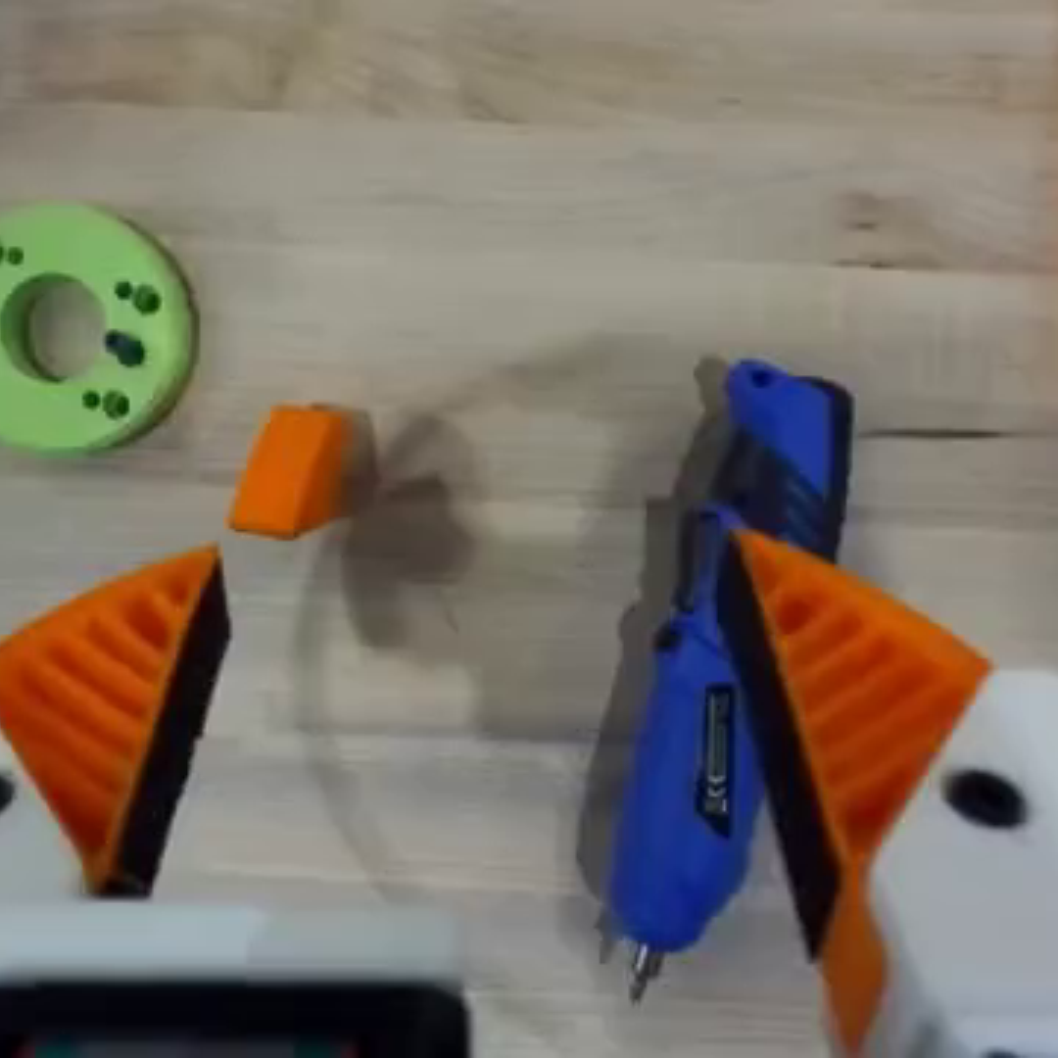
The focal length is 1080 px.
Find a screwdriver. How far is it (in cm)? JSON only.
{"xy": [777, 489], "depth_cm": 35.8}
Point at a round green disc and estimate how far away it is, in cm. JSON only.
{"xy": [45, 245], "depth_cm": 37.5}
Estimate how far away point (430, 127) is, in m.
0.390
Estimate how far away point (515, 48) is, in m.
0.387
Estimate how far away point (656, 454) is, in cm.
39.4
